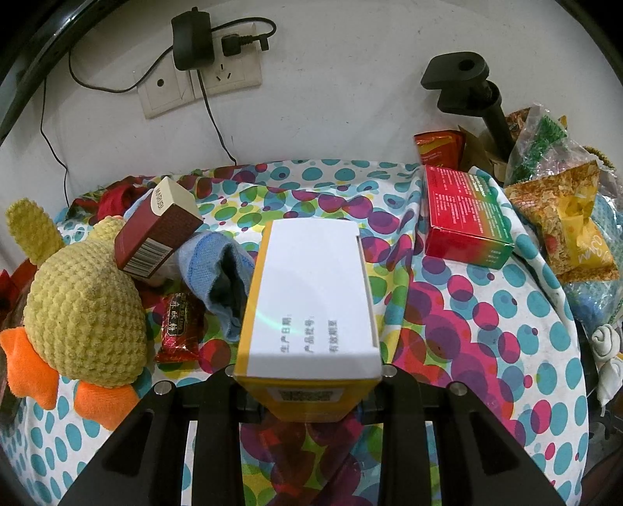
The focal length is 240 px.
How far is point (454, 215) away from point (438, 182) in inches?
1.93

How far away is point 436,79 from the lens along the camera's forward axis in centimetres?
16.3

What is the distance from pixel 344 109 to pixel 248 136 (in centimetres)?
12.5

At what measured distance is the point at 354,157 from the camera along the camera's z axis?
289 millimetres

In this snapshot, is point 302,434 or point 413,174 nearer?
point 302,434

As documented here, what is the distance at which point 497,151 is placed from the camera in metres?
0.223

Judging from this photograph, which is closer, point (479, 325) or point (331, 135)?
point (479, 325)

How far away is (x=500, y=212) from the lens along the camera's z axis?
0.155 meters

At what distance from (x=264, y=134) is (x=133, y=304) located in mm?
247

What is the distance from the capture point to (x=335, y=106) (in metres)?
0.240

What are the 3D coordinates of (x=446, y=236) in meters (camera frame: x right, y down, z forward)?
(0.099, -0.020, 0.154)

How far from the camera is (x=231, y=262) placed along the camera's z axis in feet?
0.369

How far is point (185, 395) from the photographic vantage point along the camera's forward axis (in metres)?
0.066

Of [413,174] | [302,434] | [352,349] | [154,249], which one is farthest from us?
[413,174]

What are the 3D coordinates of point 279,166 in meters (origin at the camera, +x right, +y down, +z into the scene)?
(-0.040, -0.122, 0.282)

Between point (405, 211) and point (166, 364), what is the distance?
0.223 meters

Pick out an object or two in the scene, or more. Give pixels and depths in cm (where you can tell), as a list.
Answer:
- yellow knitted duck toy (81, 311)
- spotted tablecloth (486, 331): 12.3 cm
- wall socket (228, 75): 20.0 cm

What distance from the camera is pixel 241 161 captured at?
29.4 centimetres
